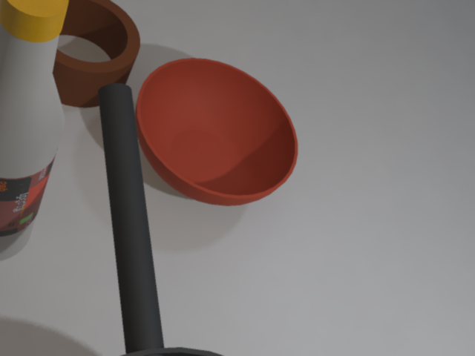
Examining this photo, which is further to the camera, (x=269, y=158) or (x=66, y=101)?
(x=269, y=158)

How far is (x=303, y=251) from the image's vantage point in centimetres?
57.1

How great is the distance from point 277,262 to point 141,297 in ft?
0.723

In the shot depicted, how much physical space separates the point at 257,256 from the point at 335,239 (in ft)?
0.293

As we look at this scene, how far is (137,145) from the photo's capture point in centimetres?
39.0

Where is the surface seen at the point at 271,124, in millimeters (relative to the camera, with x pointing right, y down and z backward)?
(32, -51, -594)

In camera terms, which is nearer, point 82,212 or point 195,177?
point 82,212

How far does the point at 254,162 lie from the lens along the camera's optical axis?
0.590 m

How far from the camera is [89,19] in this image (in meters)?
0.584

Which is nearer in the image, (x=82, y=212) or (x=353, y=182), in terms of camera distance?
(x=82, y=212)

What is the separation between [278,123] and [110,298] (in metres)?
0.229

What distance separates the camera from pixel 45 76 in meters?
0.324

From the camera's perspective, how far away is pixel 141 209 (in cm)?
37.2

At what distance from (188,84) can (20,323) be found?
10.44 inches

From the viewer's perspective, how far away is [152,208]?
530 mm

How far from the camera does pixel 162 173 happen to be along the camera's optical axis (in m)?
0.504

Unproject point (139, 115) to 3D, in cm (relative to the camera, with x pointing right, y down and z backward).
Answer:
(-8.1, -5.1, -50.9)
